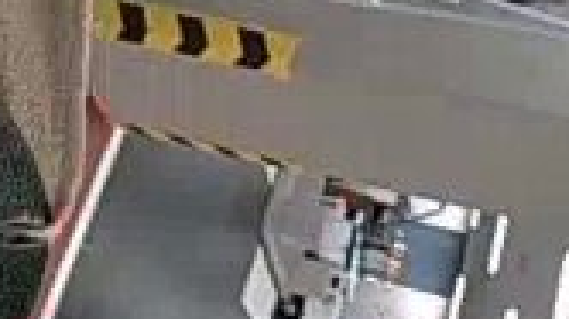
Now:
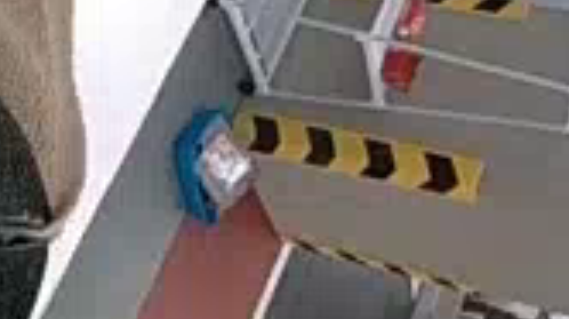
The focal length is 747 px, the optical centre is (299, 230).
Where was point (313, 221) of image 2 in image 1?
[136, 102]
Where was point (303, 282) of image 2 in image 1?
[142, 170]
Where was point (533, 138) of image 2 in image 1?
[342, 13]
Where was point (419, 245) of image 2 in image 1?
[243, 125]
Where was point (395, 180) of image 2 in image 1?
[209, 56]
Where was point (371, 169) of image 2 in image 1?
[185, 45]
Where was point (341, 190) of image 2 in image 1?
[157, 68]
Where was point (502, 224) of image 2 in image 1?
[316, 101]
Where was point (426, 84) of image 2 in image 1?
out of view
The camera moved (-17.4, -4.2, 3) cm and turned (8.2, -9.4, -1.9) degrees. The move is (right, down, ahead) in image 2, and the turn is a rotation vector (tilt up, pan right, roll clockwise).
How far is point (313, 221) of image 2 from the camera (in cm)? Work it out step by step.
Same point in image 1: (136, 102)
Lens distortion: small
Corrected for the turn = (136, 102) rotated by (-8.2, 9.4, 1.9) degrees = (265, 209)
Shift in x = 265 − 313 = -48 px
Pixels from centre = 265 − 299 = -34 px
Depth = (focal length × move right − pixels from centre × move ahead) / shift = (747 × (-17.4) − (-34) × 3) / (-48) = (-12997.8 − (-102)) / (-48) = -12895.8 / (-48) = 268.7 cm
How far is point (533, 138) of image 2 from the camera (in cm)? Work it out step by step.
Same point in image 1: (342, 13)
Lens distortion: small
Corrected for the turn = (342, 13) rotated by (-8.2, 9.4, 1.9) degrees = (470, 125)
Shift in x = 470 − 533 = -63 px
Pixels from centre = 470 − 299 = 171 px
Depth = (focal length × move right − pixels from centre × move ahead) / shift = (747 × (-17.4) − 171 × 3) / (-63) = (-12997.8 − 513) / (-63) = -13510.8 / (-63) = 214.5 cm
